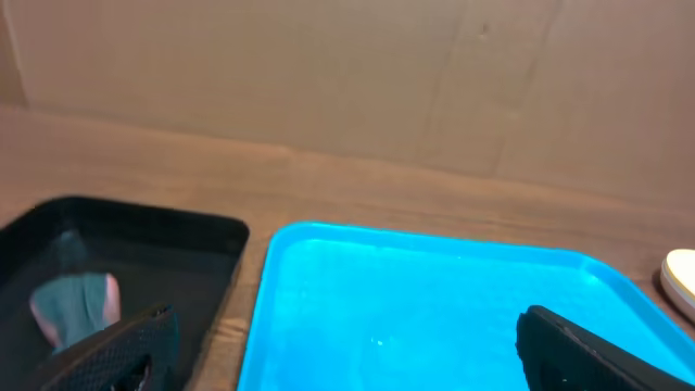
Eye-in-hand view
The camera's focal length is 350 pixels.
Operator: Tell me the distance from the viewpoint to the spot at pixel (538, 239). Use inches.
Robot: about 19.2 inches
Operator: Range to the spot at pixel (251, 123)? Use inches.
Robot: about 23.6 inches
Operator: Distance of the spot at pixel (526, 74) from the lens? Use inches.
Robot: about 22.5 inches
